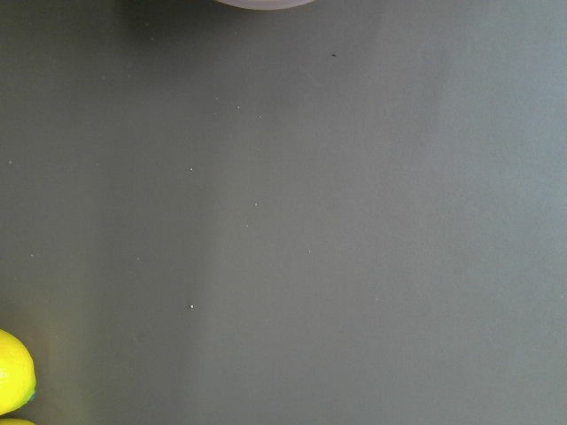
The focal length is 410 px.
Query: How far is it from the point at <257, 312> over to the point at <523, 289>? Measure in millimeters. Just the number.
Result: 226
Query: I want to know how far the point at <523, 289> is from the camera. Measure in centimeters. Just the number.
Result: 34.7
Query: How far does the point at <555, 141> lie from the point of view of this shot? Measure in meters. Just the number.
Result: 0.331
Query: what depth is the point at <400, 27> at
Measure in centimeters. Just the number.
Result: 32.0
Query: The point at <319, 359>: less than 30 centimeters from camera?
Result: Nope
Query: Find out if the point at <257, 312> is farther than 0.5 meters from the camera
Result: Nope
